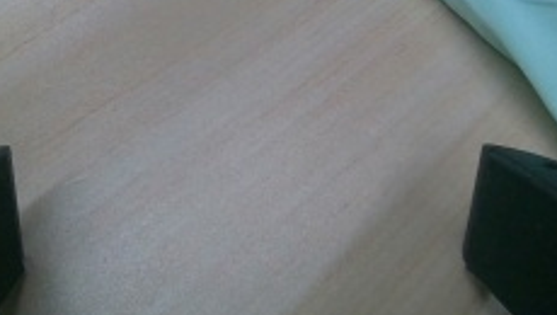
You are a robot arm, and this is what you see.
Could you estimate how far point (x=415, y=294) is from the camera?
10.7 centimeters
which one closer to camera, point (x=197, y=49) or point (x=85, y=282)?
point (x=85, y=282)
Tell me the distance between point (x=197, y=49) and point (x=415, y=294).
7.0 centimeters
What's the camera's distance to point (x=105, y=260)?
9.9 centimeters
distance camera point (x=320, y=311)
10.2 centimeters
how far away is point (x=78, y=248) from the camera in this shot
9.9 centimeters
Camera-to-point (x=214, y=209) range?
10.7 centimeters
